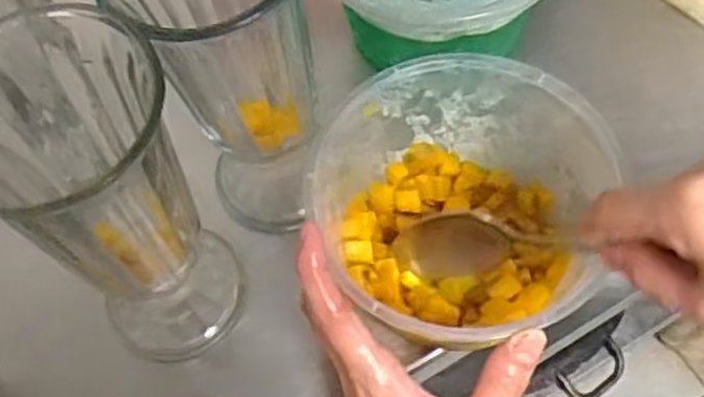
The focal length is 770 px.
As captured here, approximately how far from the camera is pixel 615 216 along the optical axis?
0.286 meters

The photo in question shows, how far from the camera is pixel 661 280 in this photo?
0.953 feet

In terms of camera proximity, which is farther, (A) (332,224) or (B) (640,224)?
(A) (332,224)

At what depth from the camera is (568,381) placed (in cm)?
109.8

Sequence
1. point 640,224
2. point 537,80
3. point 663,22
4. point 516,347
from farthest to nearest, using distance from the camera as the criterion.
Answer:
point 663,22 → point 537,80 → point 516,347 → point 640,224

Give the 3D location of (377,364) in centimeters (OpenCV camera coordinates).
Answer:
(1.1, 7.2, 33.8)

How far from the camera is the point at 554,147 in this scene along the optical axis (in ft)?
1.305

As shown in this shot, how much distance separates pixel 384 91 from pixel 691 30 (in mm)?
241

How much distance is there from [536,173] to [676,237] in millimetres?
160

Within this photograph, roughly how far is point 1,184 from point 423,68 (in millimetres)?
205

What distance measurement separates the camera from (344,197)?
0.405 metres

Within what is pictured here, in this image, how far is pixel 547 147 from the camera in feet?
1.323

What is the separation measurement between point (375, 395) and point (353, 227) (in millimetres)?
102

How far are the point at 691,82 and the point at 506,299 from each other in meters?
0.226

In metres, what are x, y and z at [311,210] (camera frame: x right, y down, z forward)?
(-0.018, 0.005, 0.348)

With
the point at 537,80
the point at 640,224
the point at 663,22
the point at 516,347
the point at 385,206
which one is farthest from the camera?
the point at 663,22

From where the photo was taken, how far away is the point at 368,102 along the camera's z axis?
0.390 meters

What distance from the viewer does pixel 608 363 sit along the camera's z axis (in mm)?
1115

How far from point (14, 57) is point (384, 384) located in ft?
0.670

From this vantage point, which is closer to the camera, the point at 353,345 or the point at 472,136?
the point at 353,345

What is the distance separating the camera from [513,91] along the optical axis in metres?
0.396

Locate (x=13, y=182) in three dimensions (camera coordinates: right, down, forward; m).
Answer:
(-0.132, -0.006, 0.299)

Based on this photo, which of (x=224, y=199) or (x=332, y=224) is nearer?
(x=332, y=224)
